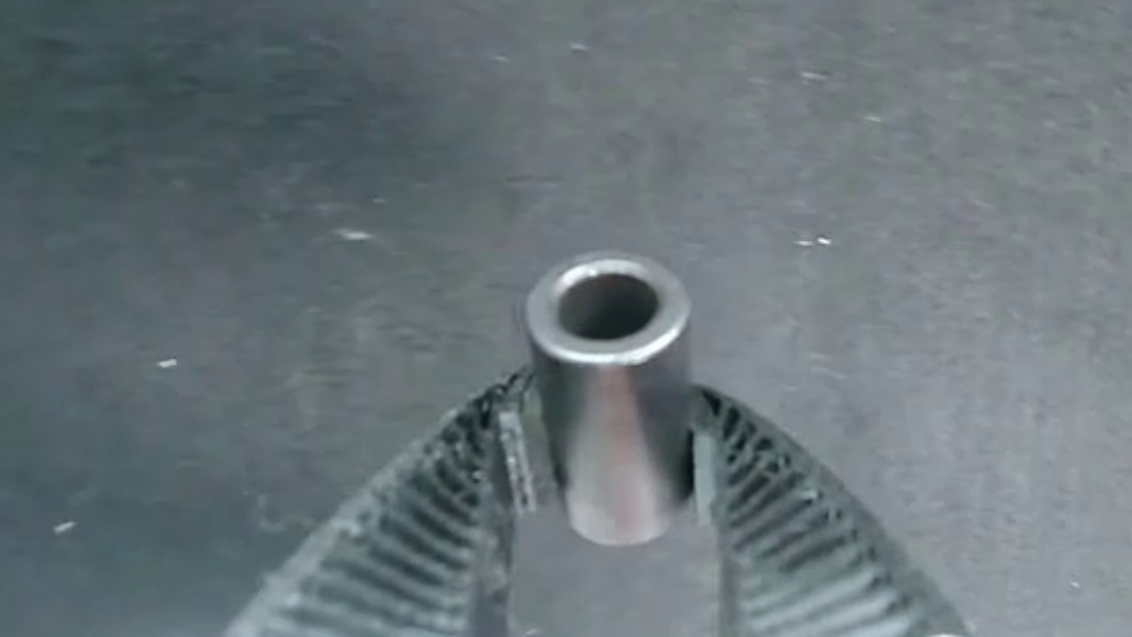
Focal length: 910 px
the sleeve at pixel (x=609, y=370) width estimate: 1.8 centimeters
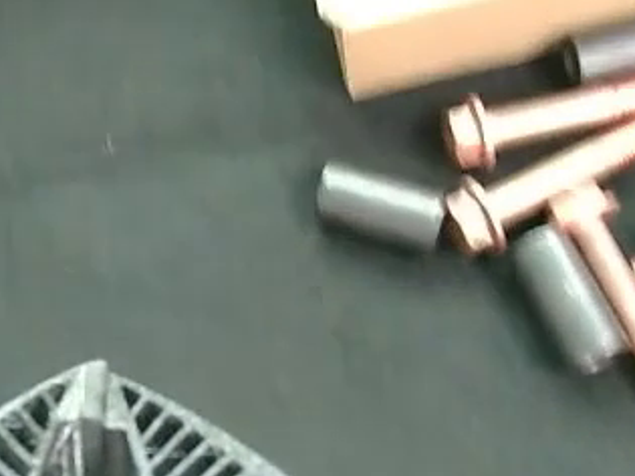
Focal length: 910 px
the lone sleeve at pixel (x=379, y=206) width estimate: 1.8 centimeters
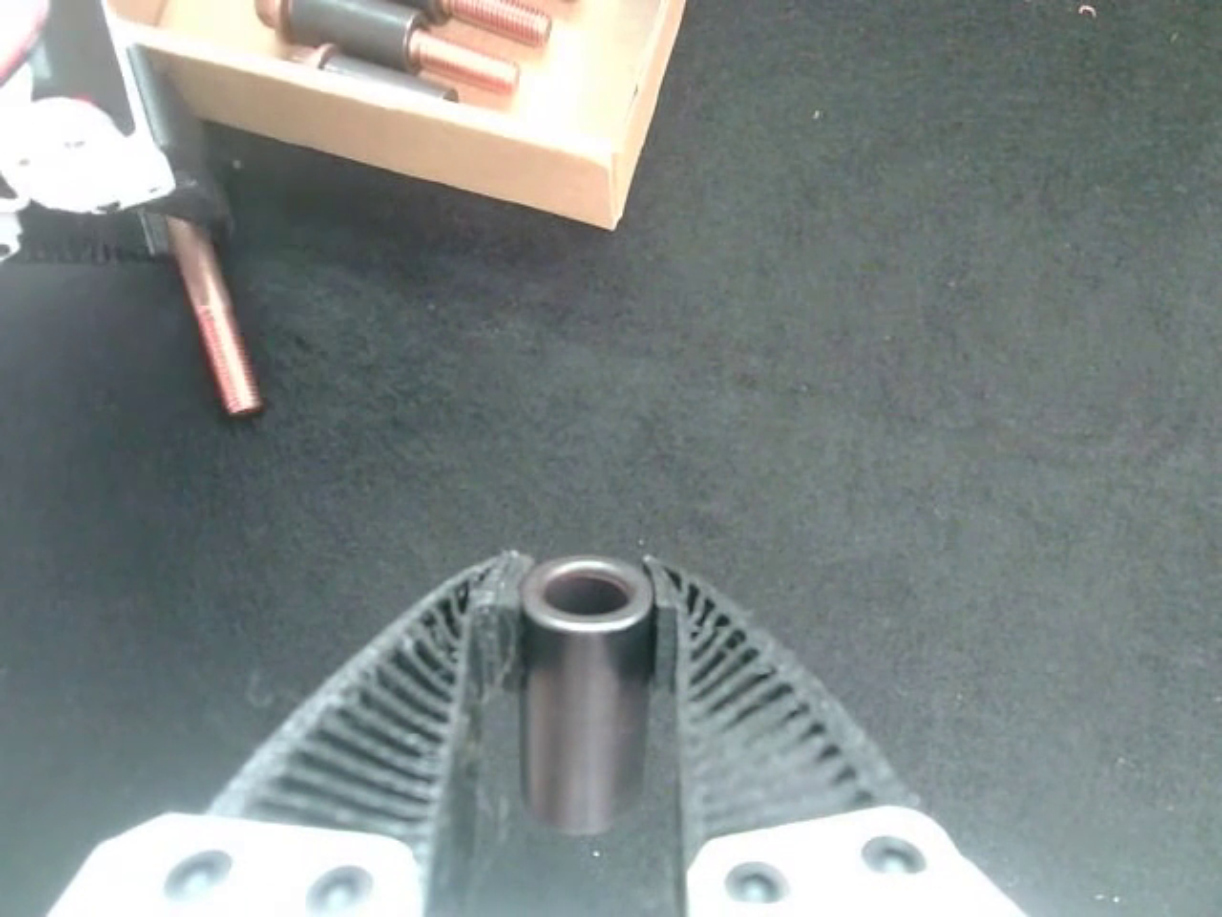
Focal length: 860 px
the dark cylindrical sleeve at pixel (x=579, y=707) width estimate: 1.8 centimeters
